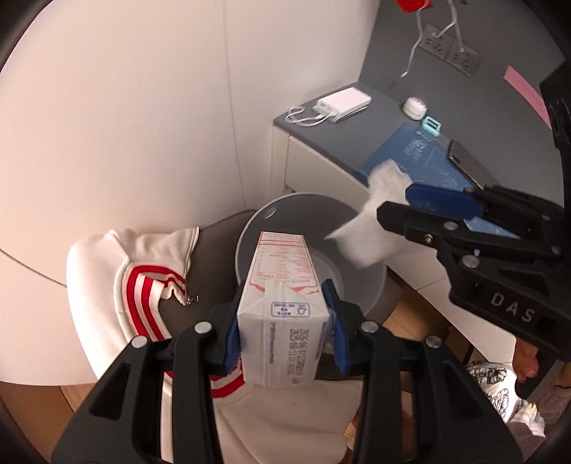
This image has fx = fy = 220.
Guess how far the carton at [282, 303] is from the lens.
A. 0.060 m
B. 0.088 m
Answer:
B. 0.088 m
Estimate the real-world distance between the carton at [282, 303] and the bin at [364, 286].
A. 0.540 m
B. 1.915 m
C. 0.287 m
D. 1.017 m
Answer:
C. 0.287 m
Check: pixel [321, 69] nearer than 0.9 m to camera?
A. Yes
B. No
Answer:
A. Yes
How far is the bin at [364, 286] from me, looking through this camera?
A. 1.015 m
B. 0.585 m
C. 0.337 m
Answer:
C. 0.337 m
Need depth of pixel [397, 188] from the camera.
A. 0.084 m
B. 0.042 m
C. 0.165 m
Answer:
C. 0.165 m
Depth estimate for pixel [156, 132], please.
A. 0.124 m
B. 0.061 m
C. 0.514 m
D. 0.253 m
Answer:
D. 0.253 m
